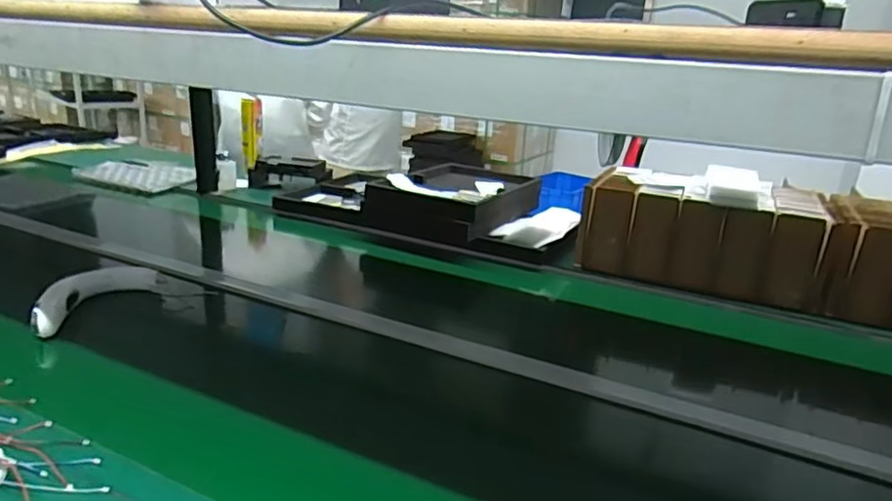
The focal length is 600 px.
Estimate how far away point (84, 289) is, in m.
0.95
